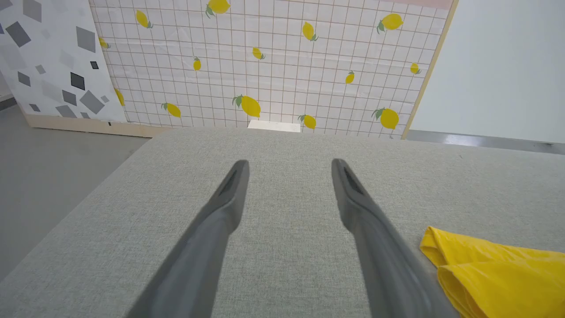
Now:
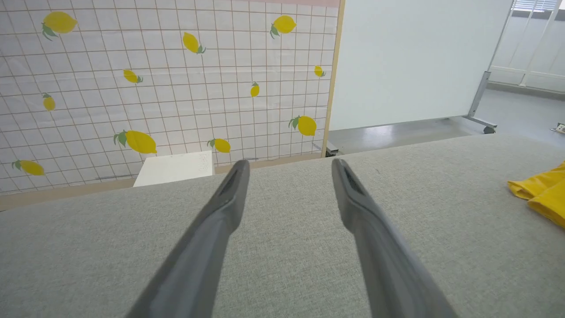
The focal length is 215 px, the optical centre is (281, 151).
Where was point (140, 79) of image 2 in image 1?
[263, 56]
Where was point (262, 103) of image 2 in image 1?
[353, 90]
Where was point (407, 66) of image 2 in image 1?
[513, 77]
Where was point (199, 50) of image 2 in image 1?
[313, 38]
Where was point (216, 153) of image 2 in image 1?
[303, 127]
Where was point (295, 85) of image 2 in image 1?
[388, 78]
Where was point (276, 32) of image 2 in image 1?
[382, 28]
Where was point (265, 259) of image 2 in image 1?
[368, 178]
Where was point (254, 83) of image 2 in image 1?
[351, 71]
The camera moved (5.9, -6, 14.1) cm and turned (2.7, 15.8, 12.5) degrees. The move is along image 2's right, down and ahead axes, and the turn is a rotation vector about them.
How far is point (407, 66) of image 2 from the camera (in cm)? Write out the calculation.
Same point in image 1: (513, 77)
Lens distortion: too large to triangulate
Depth ~ 109.7 cm
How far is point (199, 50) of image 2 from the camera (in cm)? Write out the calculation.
Same point in image 1: (313, 38)
Lens distortion: small
Without the rotation = (313, 38) rotated by (-2.7, -15.8, -12.5) degrees = (230, 52)
Shift in x = 230 - 199 = 31 px
Pixels from centre = 230 - 281 = -51 px
Depth = (focal length * move right - pixels from centre * move ahead) / shift = (215 * 5.9 - (-51) * 14.1) / 31 = (1268.5 - (-719.1)) / 31 = 1987.6 / 31 = 64.1 cm
